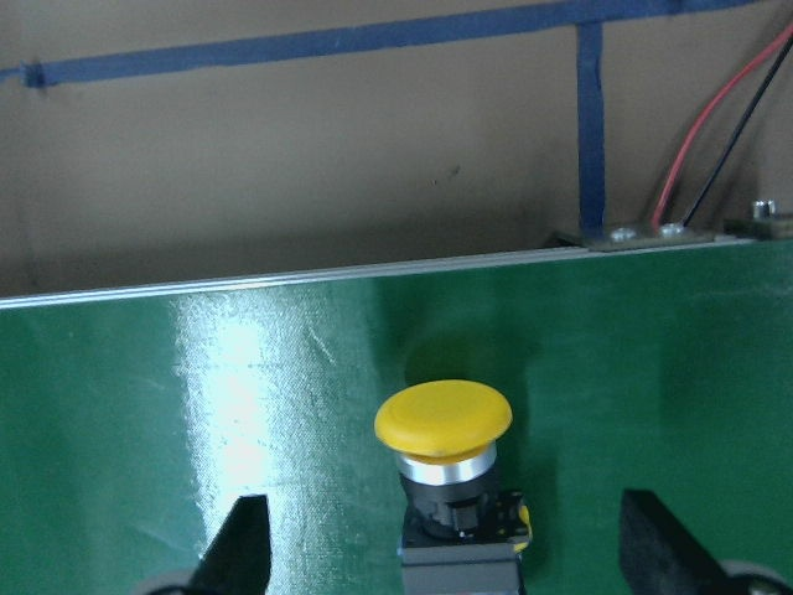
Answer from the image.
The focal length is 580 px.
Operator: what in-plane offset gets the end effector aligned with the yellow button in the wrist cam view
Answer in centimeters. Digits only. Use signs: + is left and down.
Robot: -0.1, -2.1
